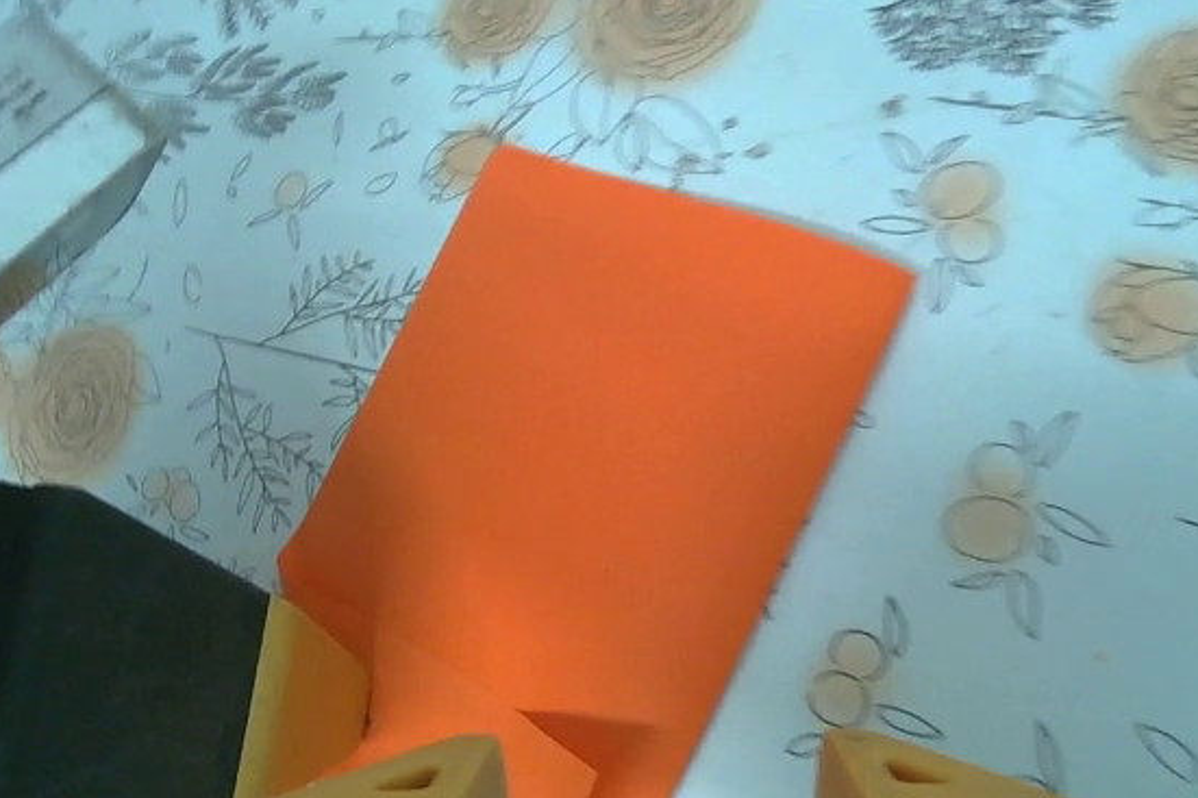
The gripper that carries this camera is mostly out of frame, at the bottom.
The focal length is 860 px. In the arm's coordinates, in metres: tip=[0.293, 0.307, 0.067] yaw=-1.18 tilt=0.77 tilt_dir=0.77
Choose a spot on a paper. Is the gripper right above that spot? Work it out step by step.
Paper: pixel (551, 527)
Spot straight below the gripper: (769, 744)
Gap right in the picture ≈ -0.040 m
Gap up in the picture ≈ 0.038 m
Picture right, in the arm's axes = (cos(yaw), sin(yaw)) = (cos(-1.18), sin(-1.18)) = (0.381, -0.925)
Picture up, in the arm's axes = (-sin(yaw), cos(yaw)) = (0.925, 0.381)
Move = gap right × picture right + gap up × picture up = -0.040 × (0.381, -0.925) + 0.038 × (0.925, 0.381) = (0.020, 0.051) m
Target = tip + move = (0.293, 0.307) + (0.020, 0.051) = (0.313, 0.358) m
Distance to move = √(0.020² + 0.051²) = 0.055 m
Lined up (within 0.02 m)? 0.055 ≥ 0.02, so no
